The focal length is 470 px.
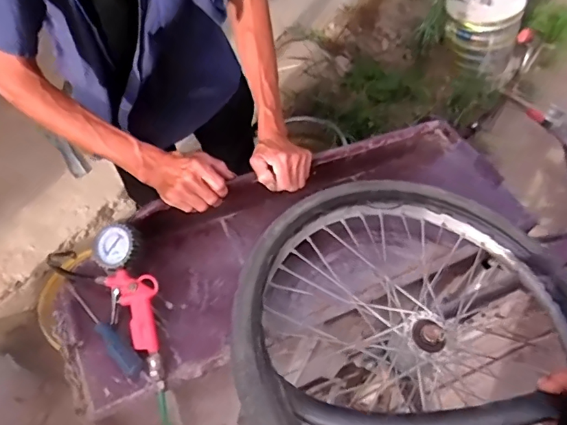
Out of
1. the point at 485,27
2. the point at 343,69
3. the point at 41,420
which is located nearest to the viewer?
the point at 41,420

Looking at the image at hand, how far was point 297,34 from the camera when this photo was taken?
1.99 meters

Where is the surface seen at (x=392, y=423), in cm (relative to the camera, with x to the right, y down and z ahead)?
(12.8, 24.9, 55.5)

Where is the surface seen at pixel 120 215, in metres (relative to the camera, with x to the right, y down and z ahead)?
(-0.620, 0.011, 1.813)

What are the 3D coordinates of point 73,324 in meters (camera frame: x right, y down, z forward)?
(-0.309, 0.165, 0.701)

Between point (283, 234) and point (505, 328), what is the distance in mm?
759

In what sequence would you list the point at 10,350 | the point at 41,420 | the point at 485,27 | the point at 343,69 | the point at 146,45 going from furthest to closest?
the point at 343,69, the point at 485,27, the point at 10,350, the point at 41,420, the point at 146,45

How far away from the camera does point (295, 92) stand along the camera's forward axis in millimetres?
2065

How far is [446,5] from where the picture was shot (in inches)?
77.28

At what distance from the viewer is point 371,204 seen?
0.84 m

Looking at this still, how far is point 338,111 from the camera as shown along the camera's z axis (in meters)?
2.06

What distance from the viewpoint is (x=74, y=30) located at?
80.1cm

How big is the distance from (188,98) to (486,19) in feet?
4.71

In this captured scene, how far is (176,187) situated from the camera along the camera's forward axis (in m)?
0.74

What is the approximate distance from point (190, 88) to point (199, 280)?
1.909 feet

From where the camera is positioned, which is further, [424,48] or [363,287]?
[424,48]

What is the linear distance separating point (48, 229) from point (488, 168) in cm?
149.9

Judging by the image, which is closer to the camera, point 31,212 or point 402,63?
point 31,212

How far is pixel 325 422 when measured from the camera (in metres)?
0.58

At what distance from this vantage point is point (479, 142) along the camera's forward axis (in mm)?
2028

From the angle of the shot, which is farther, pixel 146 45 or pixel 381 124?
pixel 381 124

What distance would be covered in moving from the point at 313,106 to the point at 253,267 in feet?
4.86

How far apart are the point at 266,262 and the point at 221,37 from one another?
0.67m
